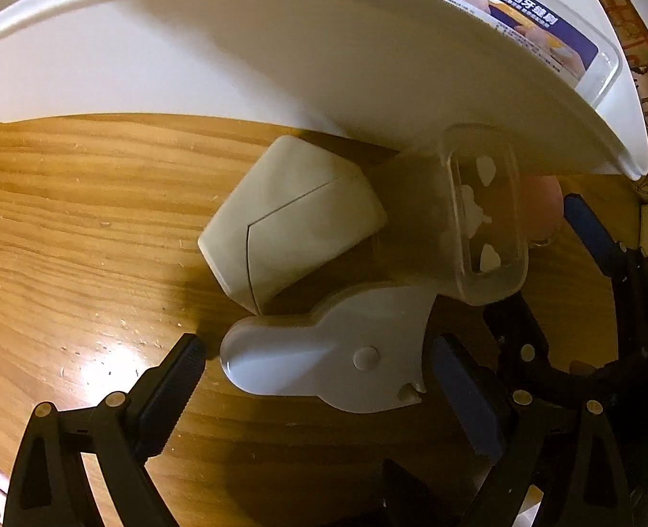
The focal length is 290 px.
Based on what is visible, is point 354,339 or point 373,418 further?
point 373,418

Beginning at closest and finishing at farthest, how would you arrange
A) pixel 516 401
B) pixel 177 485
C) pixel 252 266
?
1. pixel 516 401
2. pixel 252 266
3. pixel 177 485

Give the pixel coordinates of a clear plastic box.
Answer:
[487, 218]

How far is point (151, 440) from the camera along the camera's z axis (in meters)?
0.06

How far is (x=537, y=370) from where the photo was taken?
84mm

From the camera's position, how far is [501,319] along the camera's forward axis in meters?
0.10

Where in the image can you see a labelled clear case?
(520, 26)

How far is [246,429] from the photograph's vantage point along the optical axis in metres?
0.12

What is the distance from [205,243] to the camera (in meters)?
0.10

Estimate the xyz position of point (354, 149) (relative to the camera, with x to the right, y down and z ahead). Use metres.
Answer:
(0.012, -0.046, 0.112)

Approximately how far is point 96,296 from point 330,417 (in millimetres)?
124

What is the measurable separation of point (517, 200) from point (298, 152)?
7.2 cm

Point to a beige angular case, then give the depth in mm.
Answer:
(291, 227), 95 mm

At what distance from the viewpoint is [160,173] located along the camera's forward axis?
0.10m

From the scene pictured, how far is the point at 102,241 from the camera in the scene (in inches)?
3.94

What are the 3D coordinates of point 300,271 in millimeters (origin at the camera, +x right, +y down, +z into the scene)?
(-8, 3, 99)

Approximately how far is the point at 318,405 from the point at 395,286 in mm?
68

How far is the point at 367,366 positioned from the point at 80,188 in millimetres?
148

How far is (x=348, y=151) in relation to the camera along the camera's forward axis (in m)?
0.11

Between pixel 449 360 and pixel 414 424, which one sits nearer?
pixel 449 360
